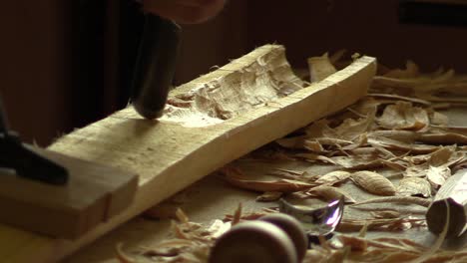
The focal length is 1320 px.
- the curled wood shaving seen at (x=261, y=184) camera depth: 99.5 cm.
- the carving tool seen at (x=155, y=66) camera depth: 97.2 cm.
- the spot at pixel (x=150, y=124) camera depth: 99.5 cm.
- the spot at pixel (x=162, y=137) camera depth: 96.8 cm.
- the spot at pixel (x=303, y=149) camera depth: 110.3 cm.
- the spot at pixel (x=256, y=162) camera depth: 106.5 cm.
